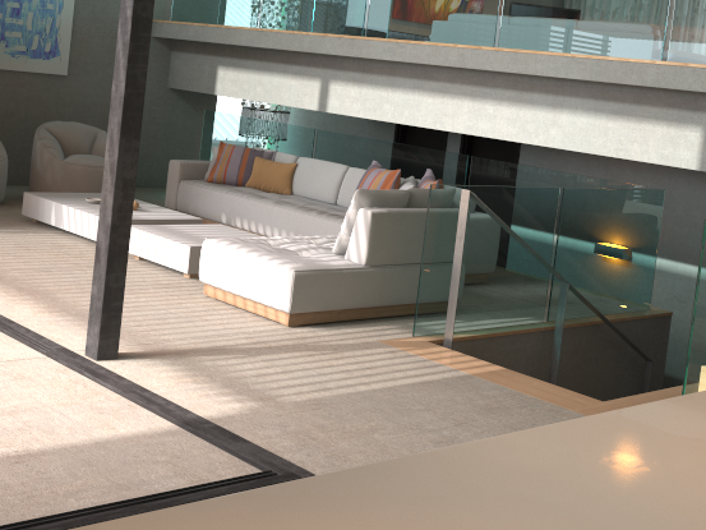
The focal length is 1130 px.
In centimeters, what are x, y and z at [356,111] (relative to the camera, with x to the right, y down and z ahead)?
(4, -149, 1090)

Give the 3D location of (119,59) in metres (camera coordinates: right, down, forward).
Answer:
(-1.19, -1.05, 5.76)

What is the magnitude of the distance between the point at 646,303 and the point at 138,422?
5.10 m

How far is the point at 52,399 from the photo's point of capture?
5.35 meters

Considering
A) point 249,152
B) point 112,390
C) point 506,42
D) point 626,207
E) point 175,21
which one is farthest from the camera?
point 175,21

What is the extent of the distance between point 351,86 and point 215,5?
2.42m

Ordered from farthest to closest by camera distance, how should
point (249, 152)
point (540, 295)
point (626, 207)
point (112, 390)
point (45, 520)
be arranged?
point (249, 152)
point (626, 207)
point (540, 295)
point (112, 390)
point (45, 520)

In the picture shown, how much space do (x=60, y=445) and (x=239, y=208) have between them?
224 inches

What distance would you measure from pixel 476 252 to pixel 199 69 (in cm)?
629

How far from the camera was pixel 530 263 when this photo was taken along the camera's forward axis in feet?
26.0

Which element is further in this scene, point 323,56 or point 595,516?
point 323,56

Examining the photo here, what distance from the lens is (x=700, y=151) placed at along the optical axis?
815 centimetres

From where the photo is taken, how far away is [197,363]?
6.12 metres

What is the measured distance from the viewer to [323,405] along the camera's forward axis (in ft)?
18.4

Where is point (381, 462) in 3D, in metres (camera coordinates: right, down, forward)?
(0.05, 0.37, 2.16)

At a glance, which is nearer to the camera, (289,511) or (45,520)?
(289,511)

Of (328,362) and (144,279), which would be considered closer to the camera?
(328,362)

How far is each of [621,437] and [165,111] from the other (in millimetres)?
11473

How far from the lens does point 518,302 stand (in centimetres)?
791

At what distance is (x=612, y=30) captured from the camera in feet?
28.1

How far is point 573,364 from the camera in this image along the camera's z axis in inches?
327

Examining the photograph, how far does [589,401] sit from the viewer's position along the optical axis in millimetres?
6169

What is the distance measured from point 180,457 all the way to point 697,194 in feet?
21.8
